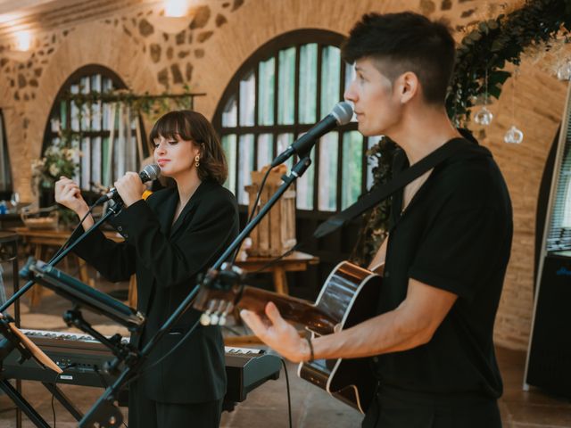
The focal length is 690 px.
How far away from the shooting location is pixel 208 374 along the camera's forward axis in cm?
207

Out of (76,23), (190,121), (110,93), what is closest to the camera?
(190,121)

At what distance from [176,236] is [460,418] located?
1076 mm

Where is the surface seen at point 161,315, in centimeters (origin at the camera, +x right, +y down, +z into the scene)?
(-38, 31, 208)

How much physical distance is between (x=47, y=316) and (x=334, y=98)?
3364 millimetres

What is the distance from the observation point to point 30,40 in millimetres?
10828

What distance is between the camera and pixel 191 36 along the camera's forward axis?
7988 millimetres

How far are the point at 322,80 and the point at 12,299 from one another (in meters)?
5.15

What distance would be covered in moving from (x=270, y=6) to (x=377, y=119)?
19.5 ft

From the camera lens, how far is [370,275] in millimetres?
1473

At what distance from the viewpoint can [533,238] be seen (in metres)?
5.03

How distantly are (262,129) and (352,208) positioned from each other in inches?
239

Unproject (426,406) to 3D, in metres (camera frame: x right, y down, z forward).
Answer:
(0.29, 0.39, 1.39)

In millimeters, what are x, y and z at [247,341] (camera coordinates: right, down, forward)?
(-280, 944, 5074)

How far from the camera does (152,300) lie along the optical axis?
2111 mm

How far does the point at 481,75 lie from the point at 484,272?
255cm

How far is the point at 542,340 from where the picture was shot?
4.18 metres

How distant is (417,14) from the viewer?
1389mm

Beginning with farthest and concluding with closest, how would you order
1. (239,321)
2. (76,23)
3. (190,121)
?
(76,23), (239,321), (190,121)

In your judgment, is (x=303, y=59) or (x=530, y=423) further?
(x=303, y=59)

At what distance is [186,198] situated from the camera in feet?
7.40

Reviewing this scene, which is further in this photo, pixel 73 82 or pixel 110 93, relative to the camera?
pixel 73 82

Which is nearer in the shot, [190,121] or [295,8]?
[190,121]
